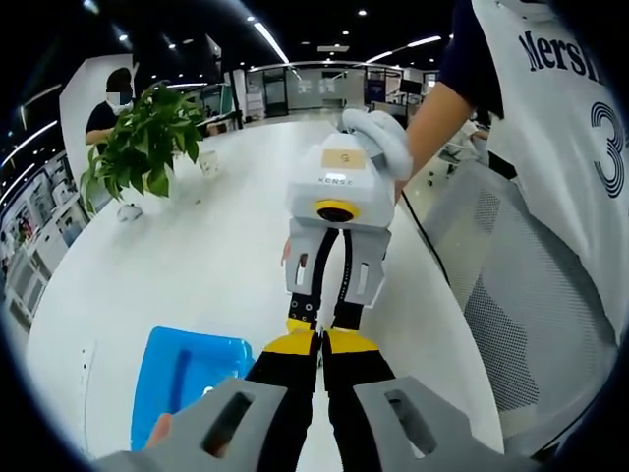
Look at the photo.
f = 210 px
> what depth is the spot at (x=354, y=60) at
(in centimeters) Leave out the unit.
428.0
> what depth is the spot at (x=187, y=219) at
(in centimeters) Leave out the unit.
41.0
> what depth is the spot at (x=314, y=319) at
(in centimeters) Leave out the unit.
16.3
